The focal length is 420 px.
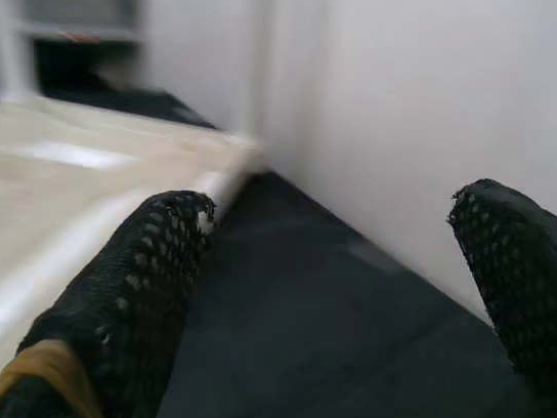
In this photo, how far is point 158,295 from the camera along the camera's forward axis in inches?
2.81

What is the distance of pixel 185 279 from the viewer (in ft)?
0.272

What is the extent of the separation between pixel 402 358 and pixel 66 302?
268 mm

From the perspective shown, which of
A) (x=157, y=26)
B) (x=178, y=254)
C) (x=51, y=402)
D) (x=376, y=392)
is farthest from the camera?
(x=157, y=26)

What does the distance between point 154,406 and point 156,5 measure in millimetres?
819

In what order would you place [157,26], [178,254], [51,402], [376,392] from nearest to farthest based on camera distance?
[51,402] → [178,254] → [376,392] → [157,26]

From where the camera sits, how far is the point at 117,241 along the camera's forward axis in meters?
0.073

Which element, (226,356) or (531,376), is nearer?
(531,376)

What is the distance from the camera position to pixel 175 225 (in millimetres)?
82

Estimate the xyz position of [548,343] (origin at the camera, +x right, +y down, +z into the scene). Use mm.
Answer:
(45, 22, 67)

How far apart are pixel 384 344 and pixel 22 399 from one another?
10.67 inches

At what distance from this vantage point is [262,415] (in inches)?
9.22

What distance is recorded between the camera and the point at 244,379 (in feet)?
0.829

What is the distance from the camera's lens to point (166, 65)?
74.7cm

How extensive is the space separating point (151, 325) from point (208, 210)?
1.39 inches

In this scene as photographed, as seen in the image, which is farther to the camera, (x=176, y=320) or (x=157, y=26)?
(x=157, y=26)

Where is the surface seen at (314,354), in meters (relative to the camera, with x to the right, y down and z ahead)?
(0.024, 0.097, 0.278)

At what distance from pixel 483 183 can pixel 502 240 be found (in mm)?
17

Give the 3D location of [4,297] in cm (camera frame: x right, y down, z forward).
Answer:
(-17.8, 5.7, 27.7)

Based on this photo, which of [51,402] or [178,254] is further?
[178,254]

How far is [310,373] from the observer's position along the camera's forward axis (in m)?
0.265

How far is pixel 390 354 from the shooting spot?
28.8 cm

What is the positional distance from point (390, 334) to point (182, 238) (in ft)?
0.847
